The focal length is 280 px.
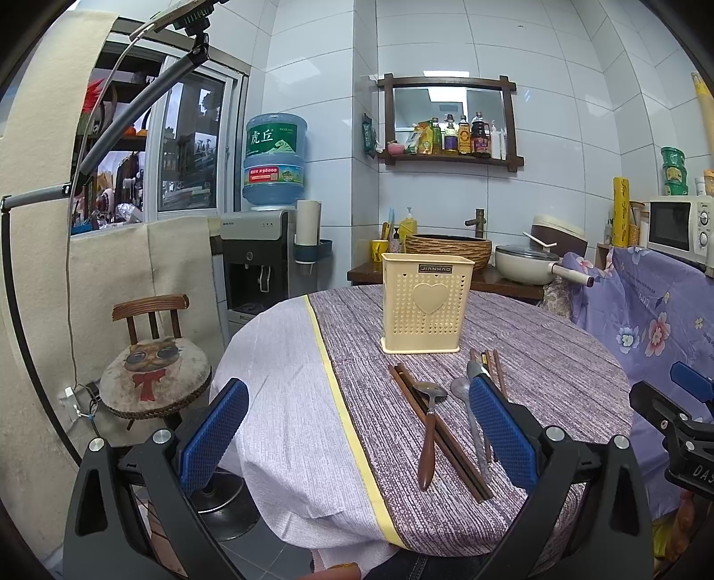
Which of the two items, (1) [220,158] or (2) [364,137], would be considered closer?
(1) [220,158]

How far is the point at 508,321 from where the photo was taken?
56.4cm

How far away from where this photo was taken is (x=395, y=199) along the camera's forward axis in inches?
55.46

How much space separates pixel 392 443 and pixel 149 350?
0.70 meters

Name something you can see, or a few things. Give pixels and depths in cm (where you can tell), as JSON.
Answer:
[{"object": "wooden-handled spoon", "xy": [429, 428], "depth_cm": 26.0}, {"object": "water dispenser", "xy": [268, 250]}, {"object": "cream perforated utensil holder", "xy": [425, 308], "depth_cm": 41.5}, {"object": "chair", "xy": [154, 370], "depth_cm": 50.4}]

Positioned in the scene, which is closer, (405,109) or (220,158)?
(220,158)

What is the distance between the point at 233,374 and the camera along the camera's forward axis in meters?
0.36

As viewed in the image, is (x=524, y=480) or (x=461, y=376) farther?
(x=461, y=376)

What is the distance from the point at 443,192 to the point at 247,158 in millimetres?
968

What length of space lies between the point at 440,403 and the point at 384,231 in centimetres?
120.2

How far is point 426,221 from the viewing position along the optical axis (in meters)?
1.38

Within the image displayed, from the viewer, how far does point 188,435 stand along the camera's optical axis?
0.07m

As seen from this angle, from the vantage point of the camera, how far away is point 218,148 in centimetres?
95.5

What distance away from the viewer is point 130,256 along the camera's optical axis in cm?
65.0

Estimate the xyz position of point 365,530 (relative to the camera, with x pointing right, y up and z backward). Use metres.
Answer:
(0.006, -0.180, -0.158)

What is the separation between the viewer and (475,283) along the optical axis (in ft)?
3.10

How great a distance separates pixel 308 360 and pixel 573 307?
941 millimetres

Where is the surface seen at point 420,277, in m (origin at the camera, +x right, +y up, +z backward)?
(0.092, 0.034, -0.399)
